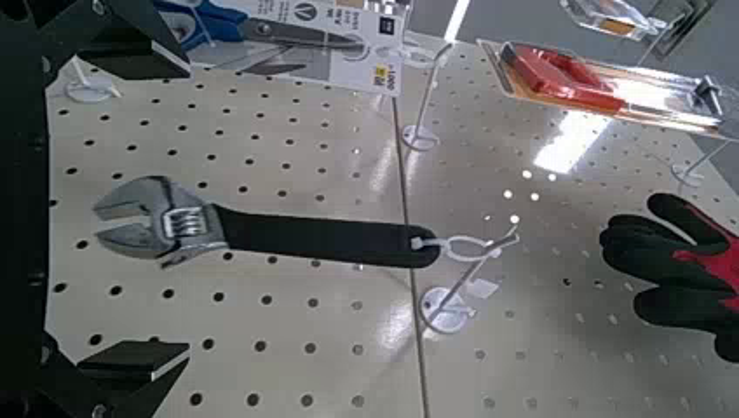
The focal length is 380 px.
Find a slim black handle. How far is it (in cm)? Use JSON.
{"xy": [363, 242], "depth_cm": 16.7}
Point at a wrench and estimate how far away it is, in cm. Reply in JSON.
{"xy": [194, 229], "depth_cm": 15.7}
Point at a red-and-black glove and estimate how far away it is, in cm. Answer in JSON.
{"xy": [689, 267], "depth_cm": 21.2}
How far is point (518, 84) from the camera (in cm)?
30.9
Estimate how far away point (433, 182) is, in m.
0.33
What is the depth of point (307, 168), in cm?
31.1
